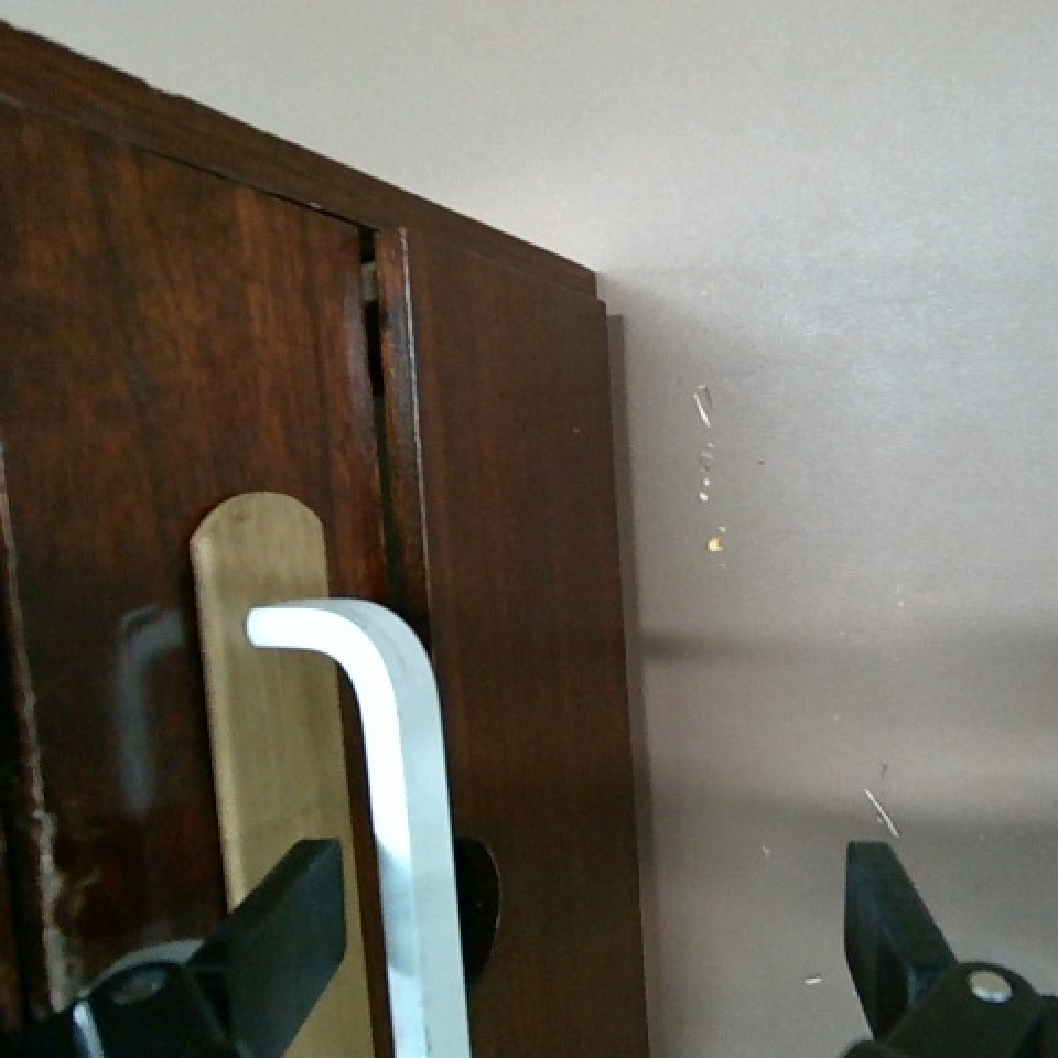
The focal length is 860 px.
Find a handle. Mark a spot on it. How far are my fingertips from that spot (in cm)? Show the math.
Where the fingertips would meet: at (596, 861), depth: about 16.4 cm
Handle: at (406, 772), depth: about 14.7 cm
Forward = object depth - fingertip depth = 14.7 - 16.4 = -1.7 cm
Right of the fingertips: about -3.2 cm
Down from the fingertips: about -2.2 cm
Straight-line distance = sqrt(forward^2 + right^2 + down^2) = sqrt((-1.7)^2 + (-3.2)^2 + (-2.2)^2) = 4.2 cm
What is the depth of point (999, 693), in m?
0.255
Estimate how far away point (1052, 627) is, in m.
0.248
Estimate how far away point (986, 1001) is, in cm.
10.0
